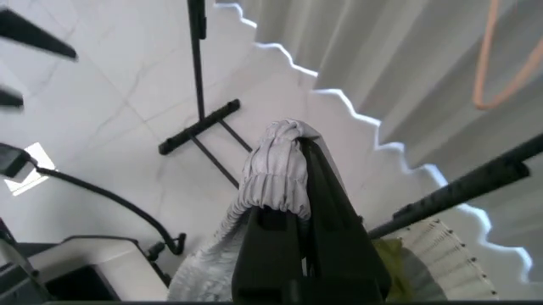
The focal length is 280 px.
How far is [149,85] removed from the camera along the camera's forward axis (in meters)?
1.25

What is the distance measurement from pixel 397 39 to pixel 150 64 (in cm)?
108.3

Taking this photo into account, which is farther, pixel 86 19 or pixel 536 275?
pixel 86 19

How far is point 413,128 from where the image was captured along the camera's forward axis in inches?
44.58

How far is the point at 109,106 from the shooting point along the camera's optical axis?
115.7cm

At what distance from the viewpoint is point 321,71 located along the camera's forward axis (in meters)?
1.30

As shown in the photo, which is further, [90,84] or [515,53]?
[90,84]

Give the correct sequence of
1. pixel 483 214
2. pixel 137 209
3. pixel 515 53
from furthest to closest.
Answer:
1. pixel 483 214
2. pixel 137 209
3. pixel 515 53

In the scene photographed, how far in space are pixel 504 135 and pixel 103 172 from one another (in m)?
1.42

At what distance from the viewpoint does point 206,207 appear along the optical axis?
3.331 ft

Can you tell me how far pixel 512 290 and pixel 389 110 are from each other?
0.84m

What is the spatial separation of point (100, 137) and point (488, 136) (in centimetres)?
144.2

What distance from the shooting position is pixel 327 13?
116.0 cm

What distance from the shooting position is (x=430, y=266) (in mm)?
708

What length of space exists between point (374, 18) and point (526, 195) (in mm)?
845

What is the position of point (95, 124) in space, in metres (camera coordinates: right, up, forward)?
(-0.705, 0.109, 1.099)

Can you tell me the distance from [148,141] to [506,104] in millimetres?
1262

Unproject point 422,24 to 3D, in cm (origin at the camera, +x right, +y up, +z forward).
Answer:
(51.6, 42.8, 91.2)

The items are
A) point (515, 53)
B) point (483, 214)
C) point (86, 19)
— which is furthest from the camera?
point (86, 19)

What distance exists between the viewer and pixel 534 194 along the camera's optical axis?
0.94 m

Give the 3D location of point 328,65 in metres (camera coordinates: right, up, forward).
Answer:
(0.274, 0.400, 1.267)

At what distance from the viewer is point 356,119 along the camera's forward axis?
4.367 ft
